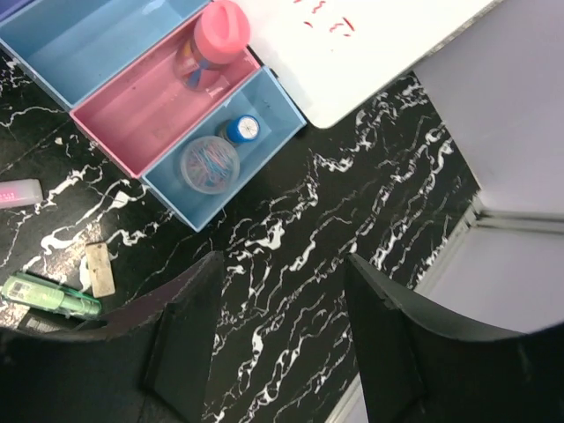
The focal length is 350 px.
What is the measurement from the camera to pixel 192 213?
0.380m

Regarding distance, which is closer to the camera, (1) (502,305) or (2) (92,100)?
(2) (92,100)

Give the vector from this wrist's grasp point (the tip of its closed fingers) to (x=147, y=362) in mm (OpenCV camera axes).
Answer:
(-27, 11, -78)

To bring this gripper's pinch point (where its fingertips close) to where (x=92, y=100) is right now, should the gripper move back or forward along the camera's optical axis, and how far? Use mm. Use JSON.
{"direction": "forward", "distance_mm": 146}

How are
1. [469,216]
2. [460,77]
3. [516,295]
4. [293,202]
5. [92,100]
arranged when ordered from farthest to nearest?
[469,216] > [516,295] > [460,77] > [293,202] > [92,100]

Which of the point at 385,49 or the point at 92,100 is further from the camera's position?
the point at 385,49

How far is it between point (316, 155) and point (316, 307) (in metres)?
0.213

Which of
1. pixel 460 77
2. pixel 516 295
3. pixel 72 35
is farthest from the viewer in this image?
pixel 516 295

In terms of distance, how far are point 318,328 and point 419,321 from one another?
1.452 feet

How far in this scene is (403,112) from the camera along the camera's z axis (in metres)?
0.546

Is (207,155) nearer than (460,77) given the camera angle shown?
Yes

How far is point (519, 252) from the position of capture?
1.942ft

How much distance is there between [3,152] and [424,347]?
1.299 feet

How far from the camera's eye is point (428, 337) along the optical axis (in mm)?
62

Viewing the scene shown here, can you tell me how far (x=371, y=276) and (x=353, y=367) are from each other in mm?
476

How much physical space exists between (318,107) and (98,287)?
0.321m

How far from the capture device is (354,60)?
39.7cm

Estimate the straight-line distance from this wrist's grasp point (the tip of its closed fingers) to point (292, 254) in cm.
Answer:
32.1

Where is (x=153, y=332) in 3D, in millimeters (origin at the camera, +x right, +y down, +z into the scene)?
(-28, 25, 74)

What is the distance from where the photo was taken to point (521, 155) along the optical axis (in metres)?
0.538

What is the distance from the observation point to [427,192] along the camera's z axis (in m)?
0.581

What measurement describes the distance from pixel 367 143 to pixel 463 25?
0.619 feet

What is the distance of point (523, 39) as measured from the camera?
414 millimetres

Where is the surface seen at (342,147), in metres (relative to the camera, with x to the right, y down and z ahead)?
(0.082, -0.097, 0.496)

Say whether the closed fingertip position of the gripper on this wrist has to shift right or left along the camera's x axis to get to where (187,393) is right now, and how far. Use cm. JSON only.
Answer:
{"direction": "left", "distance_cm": 2.6}

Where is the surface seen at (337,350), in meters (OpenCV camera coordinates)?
(0.078, 0.201, 0.513)

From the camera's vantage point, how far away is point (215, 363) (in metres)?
0.427
